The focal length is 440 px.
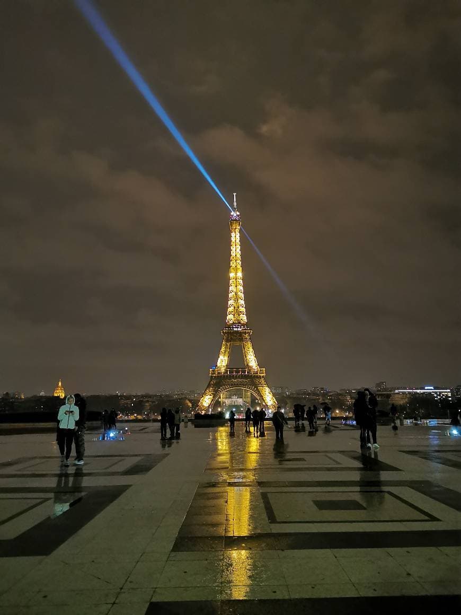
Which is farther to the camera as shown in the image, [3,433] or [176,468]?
[3,433]

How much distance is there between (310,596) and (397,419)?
37.5 m

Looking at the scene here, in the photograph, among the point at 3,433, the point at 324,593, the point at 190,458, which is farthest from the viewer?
the point at 3,433

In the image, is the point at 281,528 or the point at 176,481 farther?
the point at 176,481

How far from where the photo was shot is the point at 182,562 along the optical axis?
4848 millimetres

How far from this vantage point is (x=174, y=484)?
373 inches

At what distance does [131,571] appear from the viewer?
4617 mm

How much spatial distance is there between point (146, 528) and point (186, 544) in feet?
3.12

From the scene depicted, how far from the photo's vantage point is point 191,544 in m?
5.46

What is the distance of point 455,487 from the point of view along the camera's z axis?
28.8 ft

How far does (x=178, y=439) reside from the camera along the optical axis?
21.4 meters

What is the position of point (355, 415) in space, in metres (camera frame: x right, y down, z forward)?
(4.63, 3.98, 16.11)

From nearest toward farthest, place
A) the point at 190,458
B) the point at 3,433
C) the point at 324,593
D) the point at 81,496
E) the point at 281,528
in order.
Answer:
the point at 324,593 → the point at 281,528 → the point at 81,496 → the point at 190,458 → the point at 3,433

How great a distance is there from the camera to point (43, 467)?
12.3m

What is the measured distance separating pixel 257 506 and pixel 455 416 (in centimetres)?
2374

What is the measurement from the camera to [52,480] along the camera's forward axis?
10.2 metres

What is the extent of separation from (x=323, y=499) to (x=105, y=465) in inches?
286

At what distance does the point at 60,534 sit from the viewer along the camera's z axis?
5941 millimetres

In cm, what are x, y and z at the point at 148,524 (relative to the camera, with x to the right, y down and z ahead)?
(-120, 317, 636)

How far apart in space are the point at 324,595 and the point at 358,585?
1.41ft

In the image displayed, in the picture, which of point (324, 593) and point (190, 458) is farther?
point (190, 458)

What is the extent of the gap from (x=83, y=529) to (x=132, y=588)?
2.32 m

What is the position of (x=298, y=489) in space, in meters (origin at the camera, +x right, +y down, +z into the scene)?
(1.37, 3.66, 8.77)
